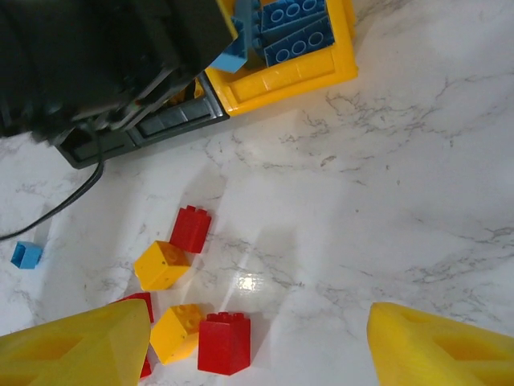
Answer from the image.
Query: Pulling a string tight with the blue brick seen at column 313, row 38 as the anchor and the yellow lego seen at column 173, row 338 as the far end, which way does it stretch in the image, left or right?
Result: Left.
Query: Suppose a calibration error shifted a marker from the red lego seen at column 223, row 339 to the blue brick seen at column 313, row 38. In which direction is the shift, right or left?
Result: Right.
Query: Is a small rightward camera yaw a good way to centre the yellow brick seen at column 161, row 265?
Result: No.
